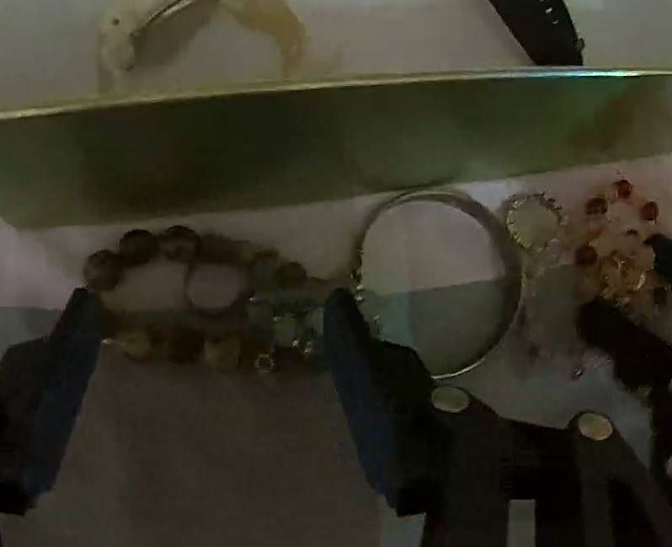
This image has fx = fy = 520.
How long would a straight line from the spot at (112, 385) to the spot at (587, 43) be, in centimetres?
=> About 22.9 centimetres, straight-line.
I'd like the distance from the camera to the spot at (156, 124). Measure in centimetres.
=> The depth is 8.4 centimetres.
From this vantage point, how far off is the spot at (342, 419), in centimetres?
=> It's 14.8 centimetres away.
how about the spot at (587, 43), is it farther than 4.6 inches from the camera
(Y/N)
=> Y
